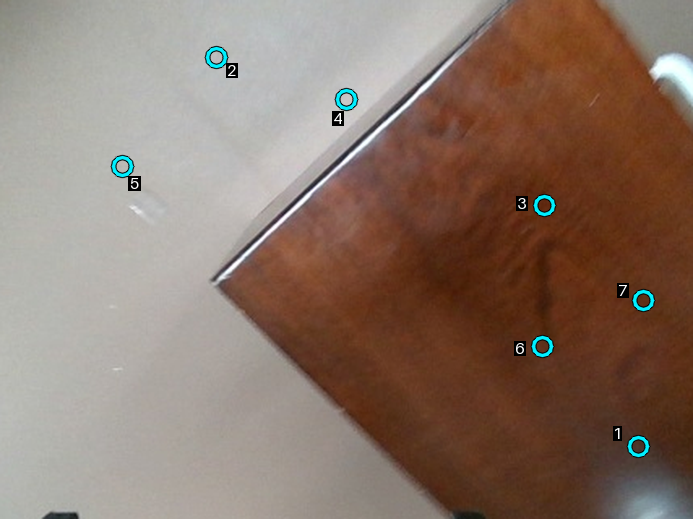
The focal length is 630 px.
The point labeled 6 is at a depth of 14.9 inches.
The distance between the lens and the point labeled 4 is 21.6 inches.
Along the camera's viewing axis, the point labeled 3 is 14.2 inches out.
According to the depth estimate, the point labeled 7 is 14.8 inches from the camera.
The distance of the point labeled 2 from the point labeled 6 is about 14.0 inches.
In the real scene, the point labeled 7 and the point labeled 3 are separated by 3.3 inches, point to point.
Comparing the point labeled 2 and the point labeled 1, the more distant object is the point labeled 2.
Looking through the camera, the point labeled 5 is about 21.9 inches away.
